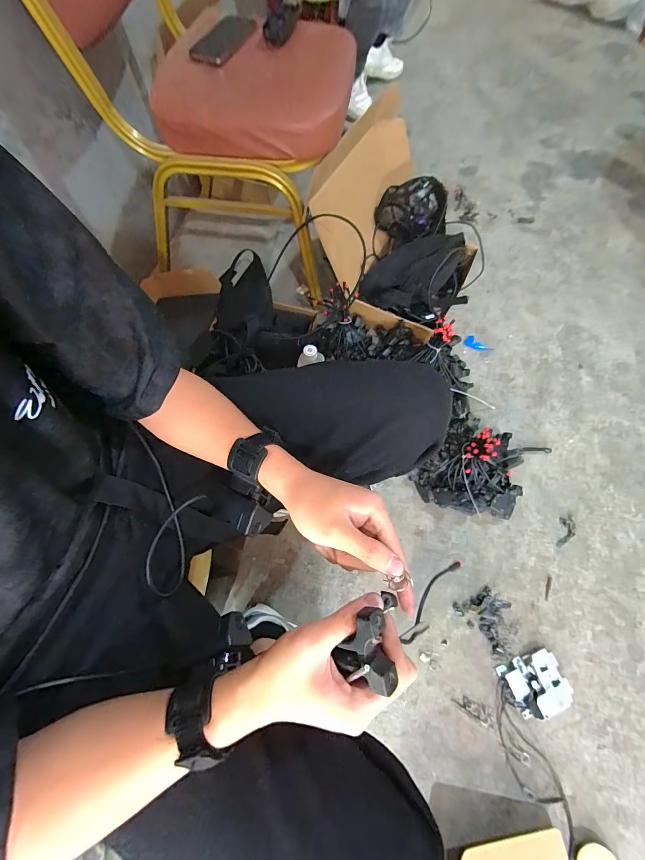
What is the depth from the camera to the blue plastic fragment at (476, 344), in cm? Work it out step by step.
Edge pixels: (468, 336), (491, 351)
Real size across the line of sight ~ 8.2 cm
Apparent size = sqrt((491 - 468)**2 + (351 - 336)**2) = 27 px
Focal length ~ 330 px
Depth = focal length * real size / apparent size = 330 * 8.2 / 27 = 100.2 cm
